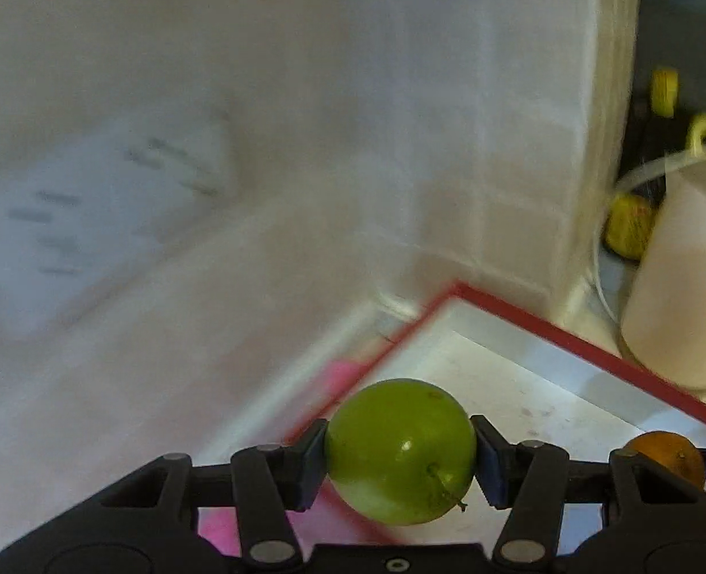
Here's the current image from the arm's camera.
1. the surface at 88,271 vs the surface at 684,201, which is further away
The surface at 684,201
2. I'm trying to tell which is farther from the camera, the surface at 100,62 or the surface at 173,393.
The surface at 173,393
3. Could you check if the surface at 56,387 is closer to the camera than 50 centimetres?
Yes
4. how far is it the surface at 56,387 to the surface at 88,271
Approximately 7.4 centimetres
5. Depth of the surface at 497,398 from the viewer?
Approximately 35.6 centimetres
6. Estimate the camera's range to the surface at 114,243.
Approximately 21.9 centimetres
